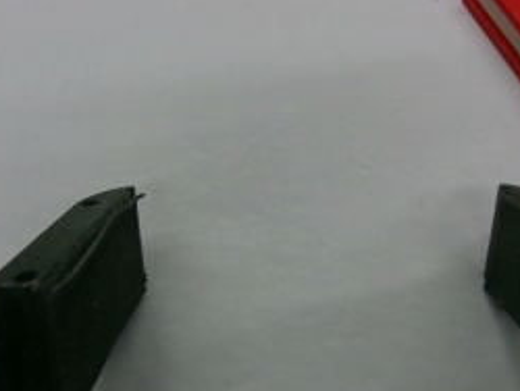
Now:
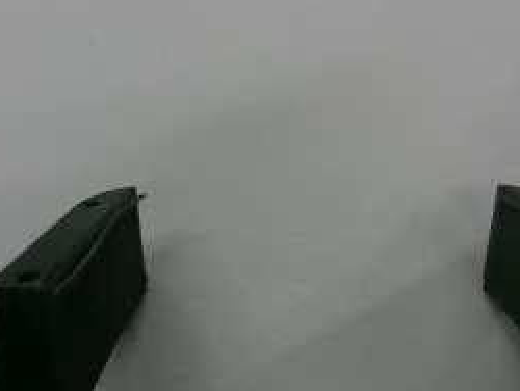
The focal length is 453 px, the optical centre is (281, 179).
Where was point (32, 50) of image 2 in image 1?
[383, 0]
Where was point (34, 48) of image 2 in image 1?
out of view
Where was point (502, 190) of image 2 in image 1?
on the gripper
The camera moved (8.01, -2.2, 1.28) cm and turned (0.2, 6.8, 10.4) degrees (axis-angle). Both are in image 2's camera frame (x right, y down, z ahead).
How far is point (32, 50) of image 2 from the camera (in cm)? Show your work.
Same point in image 1: (383, 0)
Lens distortion: small
Corrected for the turn = (383, 0) rotated by (-0.2, -6.8, -10.4) degrees = (295, -6)
Shift in x = 295 - 32 = 263 px
Pixels from centre = 295 - 281 = 14 px
Depth = (focal length * move right - pixels from centre * move ahead) / shift = (453 * 8.01 - 14 * 1.28) / 263 = (3628.53 - 17.92) / 263 = 3610.61 / 263 = 13.7 cm
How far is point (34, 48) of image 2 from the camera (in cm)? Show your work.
Same point in image 1: out of view, so can't triangulate
Depth ≈ 13.6 cm
